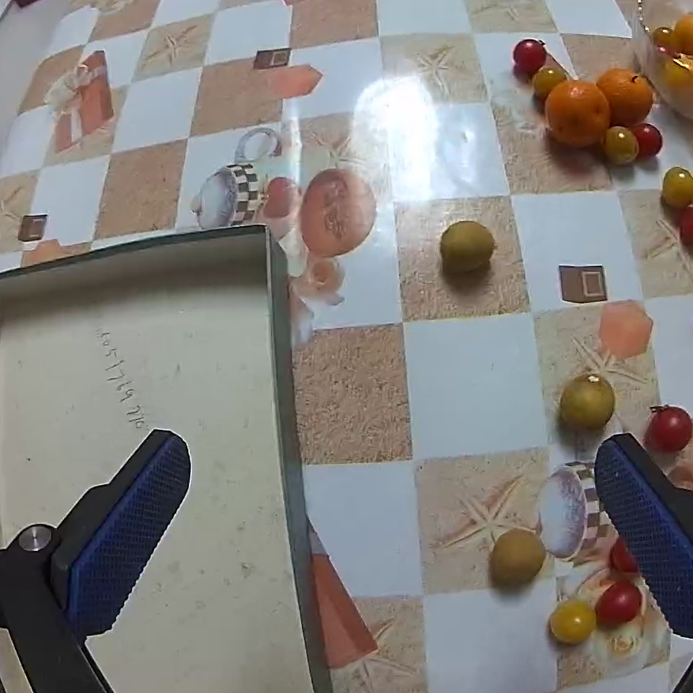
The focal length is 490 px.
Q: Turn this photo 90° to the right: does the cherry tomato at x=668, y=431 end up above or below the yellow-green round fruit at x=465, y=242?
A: below
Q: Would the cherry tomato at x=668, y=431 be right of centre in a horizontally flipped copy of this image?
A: no
